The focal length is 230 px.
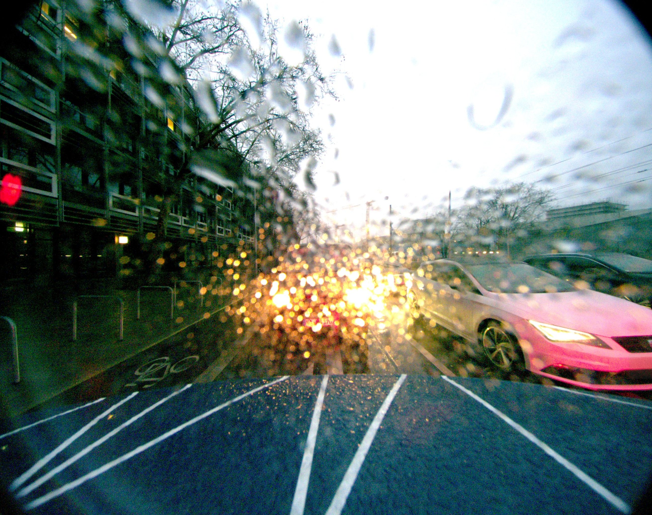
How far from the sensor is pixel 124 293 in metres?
10.6

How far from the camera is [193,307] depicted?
317 inches

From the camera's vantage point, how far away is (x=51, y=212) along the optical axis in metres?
11.6

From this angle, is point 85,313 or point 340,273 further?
point 85,313

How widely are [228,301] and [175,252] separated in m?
18.2

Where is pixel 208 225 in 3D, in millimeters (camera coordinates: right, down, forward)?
(-13829, -4035, 26666)

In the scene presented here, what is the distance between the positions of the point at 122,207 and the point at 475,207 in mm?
65647

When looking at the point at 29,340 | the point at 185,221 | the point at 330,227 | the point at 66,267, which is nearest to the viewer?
the point at 29,340

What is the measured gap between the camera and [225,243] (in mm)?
31025

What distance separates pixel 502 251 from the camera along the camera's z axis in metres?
65.0

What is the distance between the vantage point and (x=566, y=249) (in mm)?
39364

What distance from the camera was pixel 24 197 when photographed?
9.75 m

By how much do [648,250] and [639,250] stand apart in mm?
830

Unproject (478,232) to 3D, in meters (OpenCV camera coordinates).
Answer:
(34.00, -6.17, 51.67)

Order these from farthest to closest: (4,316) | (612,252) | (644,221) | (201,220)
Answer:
(612,252) > (644,221) > (201,220) > (4,316)

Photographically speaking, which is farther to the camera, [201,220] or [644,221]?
[644,221]

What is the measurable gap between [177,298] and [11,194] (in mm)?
7941

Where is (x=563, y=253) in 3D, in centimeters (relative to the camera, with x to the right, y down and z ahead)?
(4112, -119, 3984)

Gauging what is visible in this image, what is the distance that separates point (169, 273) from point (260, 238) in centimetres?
3244

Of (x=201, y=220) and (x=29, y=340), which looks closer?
(x=29, y=340)

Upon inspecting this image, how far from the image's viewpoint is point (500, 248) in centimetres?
6530

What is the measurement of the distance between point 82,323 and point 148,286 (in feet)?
17.4

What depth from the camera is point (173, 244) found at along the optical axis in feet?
76.1
